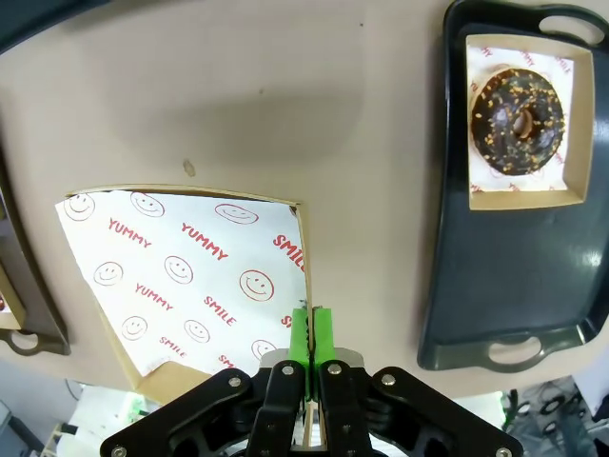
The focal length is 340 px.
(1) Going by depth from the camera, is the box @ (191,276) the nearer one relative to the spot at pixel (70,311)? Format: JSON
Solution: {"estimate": true}
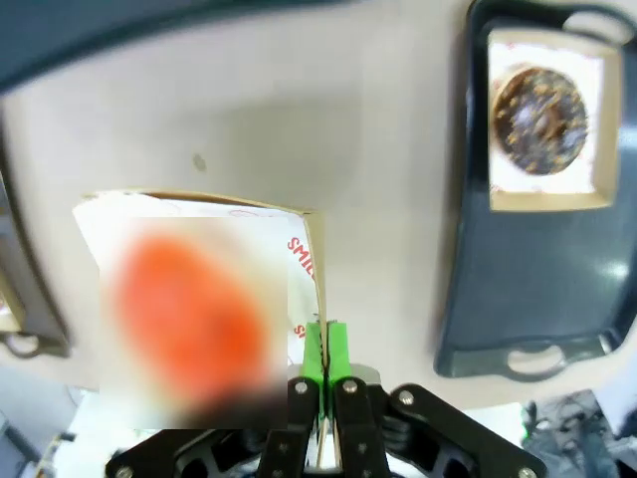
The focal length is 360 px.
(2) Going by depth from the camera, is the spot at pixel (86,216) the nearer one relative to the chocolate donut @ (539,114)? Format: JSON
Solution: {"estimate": true}
